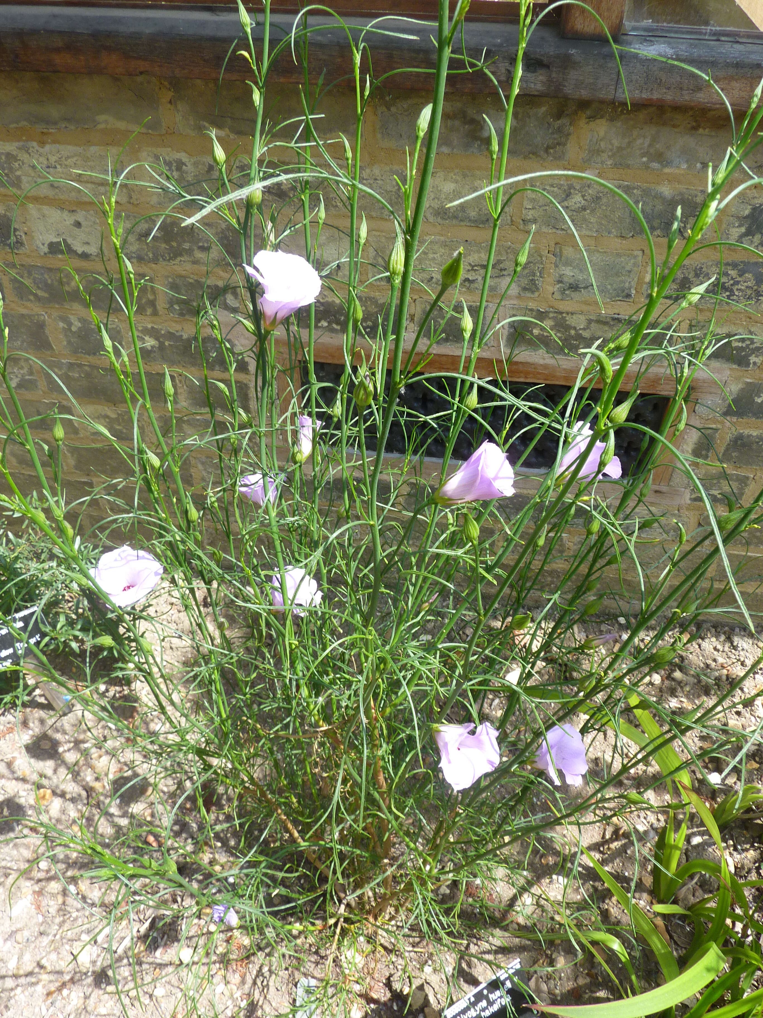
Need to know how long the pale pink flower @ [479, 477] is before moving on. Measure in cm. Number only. 6
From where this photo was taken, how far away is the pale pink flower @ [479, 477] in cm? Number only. 63
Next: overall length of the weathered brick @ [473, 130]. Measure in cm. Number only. 22
